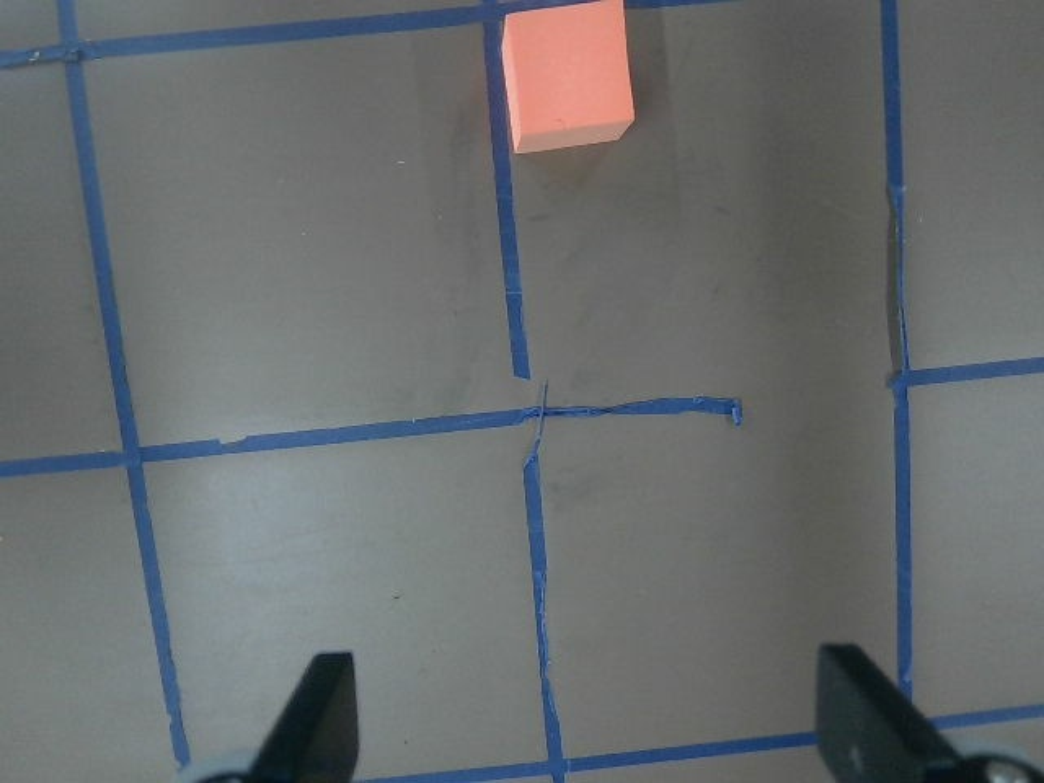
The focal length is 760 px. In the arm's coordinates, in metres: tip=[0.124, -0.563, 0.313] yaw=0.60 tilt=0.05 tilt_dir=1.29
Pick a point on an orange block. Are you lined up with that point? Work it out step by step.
Orange block: pixel (566, 74)
Going straight down, the gripper lands at: (528, 450)
Gap right in the image ≈ 0.022 m
Gap up in the image ≈ 0.206 m
Image right, in the arm's axes = (cos(yaw), sin(yaw)) = (cos(0.60), sin(0.60)) = (0.825, 0.565)
Image up, in the arm's axes = (-sin(yaw), cos(yaw)) = (-0.565, 0.825)
Move = gap right · image right + gap up · image up = 0.022 · (0.825, 0.565) + 0.206 · (-0.565, 0.825) = (-0.098, 0.182) m
Goal = tip + move = (0.124, -0.563) + (-0.098, 0.182) = (0.026, -0.381) m
Distance to move = √((-0.098)² + 0.182²) = 0.207 m
Lined up (within 0.02 m)? 0.207 ≥ 0.02, so no
